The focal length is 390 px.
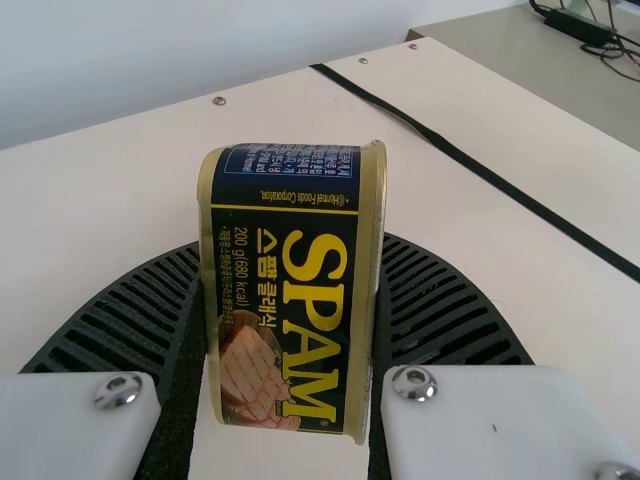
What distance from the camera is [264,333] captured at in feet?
0.351

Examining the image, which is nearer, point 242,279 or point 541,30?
point 242,279

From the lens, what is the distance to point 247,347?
0.108 meters

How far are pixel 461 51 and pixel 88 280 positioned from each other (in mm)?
680

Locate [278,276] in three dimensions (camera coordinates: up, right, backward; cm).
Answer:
(-1.1, -1.1, -10.2)

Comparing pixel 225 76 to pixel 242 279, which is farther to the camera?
pixel 225 76

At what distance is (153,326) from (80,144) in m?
0.324

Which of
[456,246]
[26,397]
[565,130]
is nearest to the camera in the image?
[26,397]

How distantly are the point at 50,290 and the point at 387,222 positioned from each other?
260 mm

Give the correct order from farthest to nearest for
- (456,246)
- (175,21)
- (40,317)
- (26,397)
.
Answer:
(175,21) > (456,246) > (40,317) > (26,397)

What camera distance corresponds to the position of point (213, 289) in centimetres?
10.5

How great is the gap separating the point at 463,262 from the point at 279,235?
0.273 m

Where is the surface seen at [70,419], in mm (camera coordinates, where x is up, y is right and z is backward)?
(-30, -40, -62)

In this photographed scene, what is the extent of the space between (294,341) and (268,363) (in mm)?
10

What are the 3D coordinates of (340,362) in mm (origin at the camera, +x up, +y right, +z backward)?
(-35, 6, -107)

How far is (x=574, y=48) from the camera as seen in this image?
0.840 meters

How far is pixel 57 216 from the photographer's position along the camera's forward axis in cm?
28.8

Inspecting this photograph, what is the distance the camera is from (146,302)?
0.317 ft

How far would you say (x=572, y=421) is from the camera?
6.1cm

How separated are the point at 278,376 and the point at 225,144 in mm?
307

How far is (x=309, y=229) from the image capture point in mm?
98

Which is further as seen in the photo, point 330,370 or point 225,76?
point 225,76

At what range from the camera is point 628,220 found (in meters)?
0.417
